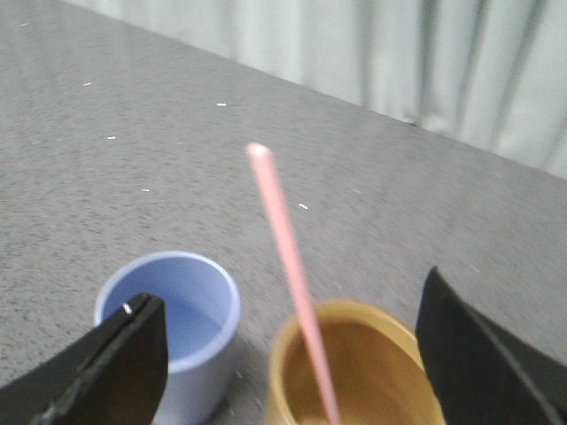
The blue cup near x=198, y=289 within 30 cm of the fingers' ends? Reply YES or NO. YES.
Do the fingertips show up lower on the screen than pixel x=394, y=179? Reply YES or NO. YES.
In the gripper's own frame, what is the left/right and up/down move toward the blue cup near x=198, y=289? 5.8 cm left and 8.2 cm down.
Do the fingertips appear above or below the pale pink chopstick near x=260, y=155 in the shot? Below.
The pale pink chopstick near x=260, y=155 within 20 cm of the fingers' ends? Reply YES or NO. YES.
